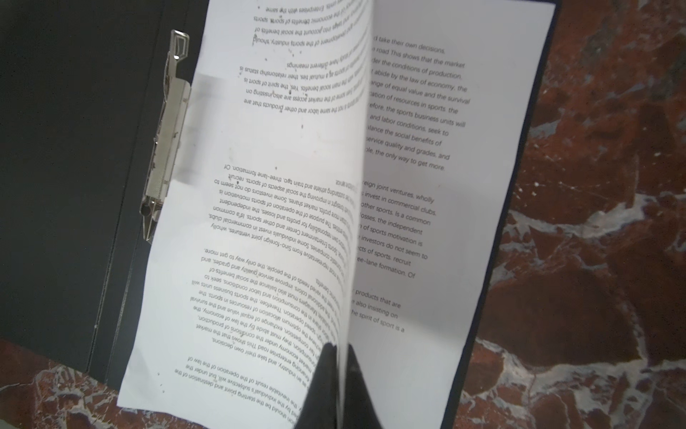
What distance is point column 84, row 208 from the camera at? In centimeters, please. No need to be exact. roughly 18 centimeters
Is point column 332, row 388 more distant from the camera than 10 centimeters? no
What is the distance between the camera and point column 123, row 260? In centimeters, please. No need to be exact. roughly 18 centimeters
From the camera's point of view, is point column 103, row 205 or point column 530, row 268 farther away? point column 103, row 205
10 centimeters — is point column 122, row 393 closer than that to the camera? no
For this image, is point column 209, row 171 less than 9 centimeters away from the camera? no
